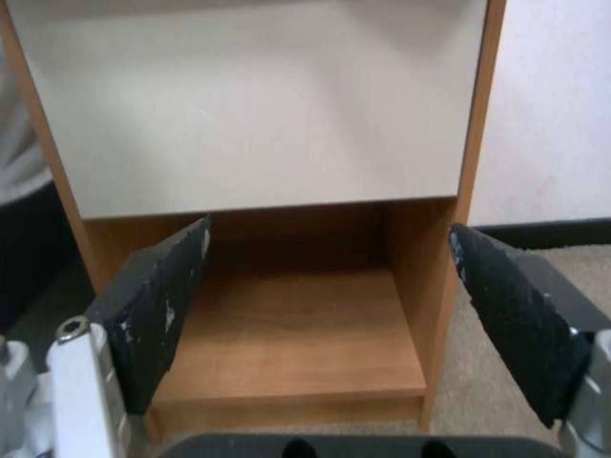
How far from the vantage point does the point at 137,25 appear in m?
0.25

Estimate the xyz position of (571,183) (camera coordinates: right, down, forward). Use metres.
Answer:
(0.499, -0.064, 0.573)

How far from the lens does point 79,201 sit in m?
0.31

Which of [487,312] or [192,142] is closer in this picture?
[487,312]

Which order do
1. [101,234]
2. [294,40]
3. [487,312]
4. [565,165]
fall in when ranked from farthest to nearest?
[565,165] → [101,234] → [294,40] → [487,312]

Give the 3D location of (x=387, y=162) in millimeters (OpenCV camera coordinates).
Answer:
(77, -47, 291)

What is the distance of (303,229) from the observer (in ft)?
2.25

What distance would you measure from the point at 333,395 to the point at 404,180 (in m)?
0.25

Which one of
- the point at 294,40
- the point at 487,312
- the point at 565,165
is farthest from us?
the point at 565,165

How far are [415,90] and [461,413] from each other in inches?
14.15

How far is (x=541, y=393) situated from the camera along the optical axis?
7.6 cm

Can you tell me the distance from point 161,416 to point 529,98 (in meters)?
0.70

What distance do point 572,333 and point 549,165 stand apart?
637 mm

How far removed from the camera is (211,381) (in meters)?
0.44

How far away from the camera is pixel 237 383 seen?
1.443 feet

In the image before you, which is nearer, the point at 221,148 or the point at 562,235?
the point at 221,148

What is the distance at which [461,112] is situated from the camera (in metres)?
0.27

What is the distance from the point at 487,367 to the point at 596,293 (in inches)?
10.59

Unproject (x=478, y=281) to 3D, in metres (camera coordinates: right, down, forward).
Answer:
(0.057, 0.013, 0.101)

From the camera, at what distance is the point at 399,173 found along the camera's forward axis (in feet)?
0.97

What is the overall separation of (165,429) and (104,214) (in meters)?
0.28

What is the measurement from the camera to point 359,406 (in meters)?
0.44
